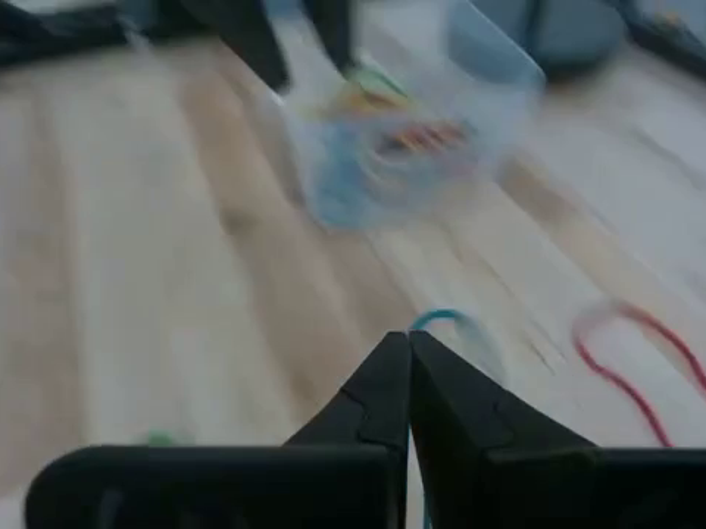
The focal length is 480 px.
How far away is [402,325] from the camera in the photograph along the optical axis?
249mm

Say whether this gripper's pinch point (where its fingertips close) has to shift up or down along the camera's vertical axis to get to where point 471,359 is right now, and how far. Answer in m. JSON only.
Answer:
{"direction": "down", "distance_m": 0.027}

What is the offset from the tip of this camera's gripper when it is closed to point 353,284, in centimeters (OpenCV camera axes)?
(-1.2, -0.8, 15.9)

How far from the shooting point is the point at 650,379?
8.78 inches

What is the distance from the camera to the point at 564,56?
0.38m

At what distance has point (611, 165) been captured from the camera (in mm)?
325

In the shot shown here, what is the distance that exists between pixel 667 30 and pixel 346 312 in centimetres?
39.6

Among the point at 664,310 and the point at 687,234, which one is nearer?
the point at 664,310

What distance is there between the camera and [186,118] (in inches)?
15.03

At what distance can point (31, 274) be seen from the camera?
28.1 cm

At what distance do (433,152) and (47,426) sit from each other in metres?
0.26

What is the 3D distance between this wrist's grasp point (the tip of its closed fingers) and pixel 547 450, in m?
0.05

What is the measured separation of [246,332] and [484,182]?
0.18 meters

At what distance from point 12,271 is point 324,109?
241mm

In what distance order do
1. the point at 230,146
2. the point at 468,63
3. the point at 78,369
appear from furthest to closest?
the point at 468,63 → the point at 230,146 → the point at 78,369

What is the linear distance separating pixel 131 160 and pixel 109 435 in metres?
0.21

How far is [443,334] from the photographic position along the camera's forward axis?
9.62 inches

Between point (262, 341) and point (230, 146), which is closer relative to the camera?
point (262, 341)

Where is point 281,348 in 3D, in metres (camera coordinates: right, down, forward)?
(-0.036, 0.043, 0.243)

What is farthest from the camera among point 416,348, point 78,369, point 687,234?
point 687,234

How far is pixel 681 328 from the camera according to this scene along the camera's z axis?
24.0 centimetres

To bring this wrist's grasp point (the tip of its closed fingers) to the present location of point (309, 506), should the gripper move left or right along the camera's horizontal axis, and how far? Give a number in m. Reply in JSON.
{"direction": "left", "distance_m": 0.016}

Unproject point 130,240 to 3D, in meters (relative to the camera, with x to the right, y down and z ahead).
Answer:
(-0.137, -0.015, 0.296)

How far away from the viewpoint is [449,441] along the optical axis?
0.07 meters

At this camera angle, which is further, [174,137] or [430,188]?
[174,137]

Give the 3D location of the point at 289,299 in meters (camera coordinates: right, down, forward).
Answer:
(-0.035, 0.019, 0.262)

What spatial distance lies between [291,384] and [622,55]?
0.41 metres
